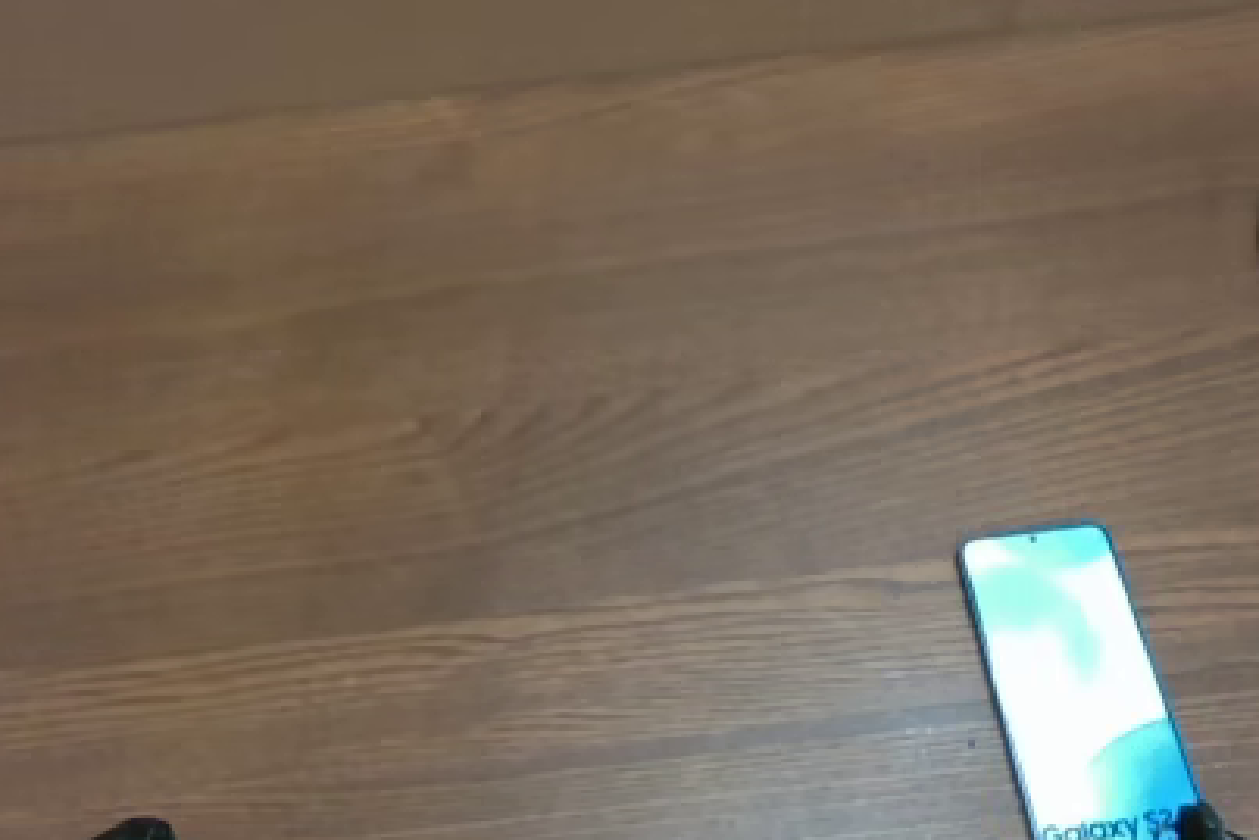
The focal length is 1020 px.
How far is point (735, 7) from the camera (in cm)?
64.3
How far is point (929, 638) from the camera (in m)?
0.49
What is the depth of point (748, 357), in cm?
56.6
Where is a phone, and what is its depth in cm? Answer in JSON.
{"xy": [1094, 741], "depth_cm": 45.7}
